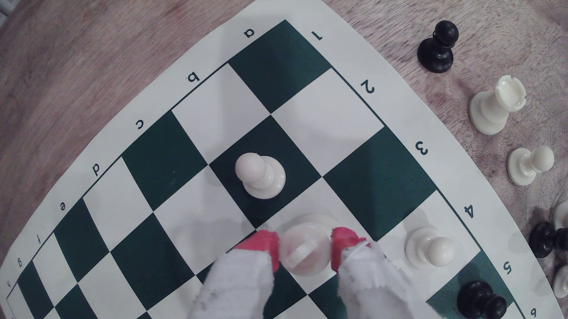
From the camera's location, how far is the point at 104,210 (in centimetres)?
17.0

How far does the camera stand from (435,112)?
0.527ft

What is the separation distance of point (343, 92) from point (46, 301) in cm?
22.6

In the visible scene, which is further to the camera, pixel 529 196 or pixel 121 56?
pixel 121 56

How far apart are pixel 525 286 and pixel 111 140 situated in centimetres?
23.3

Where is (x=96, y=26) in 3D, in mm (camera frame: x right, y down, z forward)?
(-139, -97, 195)

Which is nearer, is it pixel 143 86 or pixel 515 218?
pixel 515 218

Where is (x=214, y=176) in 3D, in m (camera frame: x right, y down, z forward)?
(-0.038, 0.004, 0.166)

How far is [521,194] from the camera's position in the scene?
14.9 cm

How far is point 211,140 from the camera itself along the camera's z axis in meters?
0.169

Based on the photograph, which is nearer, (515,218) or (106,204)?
(515,218)

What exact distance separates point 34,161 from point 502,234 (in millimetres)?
283

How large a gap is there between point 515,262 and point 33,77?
1.116 feet

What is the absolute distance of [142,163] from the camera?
17.1 cm

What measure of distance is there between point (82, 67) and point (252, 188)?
14.8 cm

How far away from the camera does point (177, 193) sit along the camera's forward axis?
0.167m

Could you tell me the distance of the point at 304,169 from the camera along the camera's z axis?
162mm

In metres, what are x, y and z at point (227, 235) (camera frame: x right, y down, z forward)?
(-0.032, 0.031, 0.160)

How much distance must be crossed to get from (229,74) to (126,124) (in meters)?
0.063

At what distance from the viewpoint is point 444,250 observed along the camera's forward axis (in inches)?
4.77

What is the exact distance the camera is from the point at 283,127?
0.166 metres
